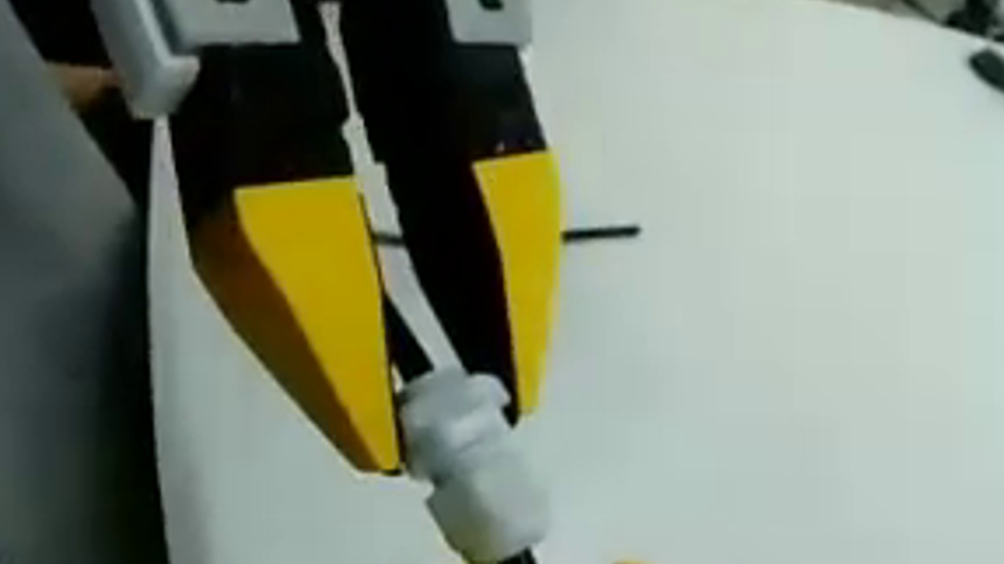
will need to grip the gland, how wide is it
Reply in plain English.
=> The gland has a width of 0.6 inches.
